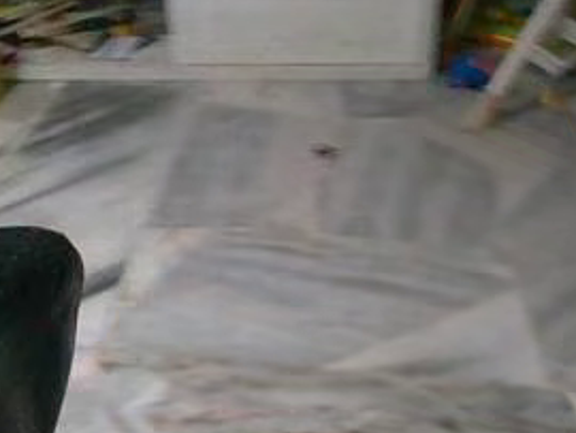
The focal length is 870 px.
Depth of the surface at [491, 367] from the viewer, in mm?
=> Approx. 1146 mm.
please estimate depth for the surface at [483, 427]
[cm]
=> Approx. 106.3 cm.
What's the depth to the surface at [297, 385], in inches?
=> Approx. 44.7 in.
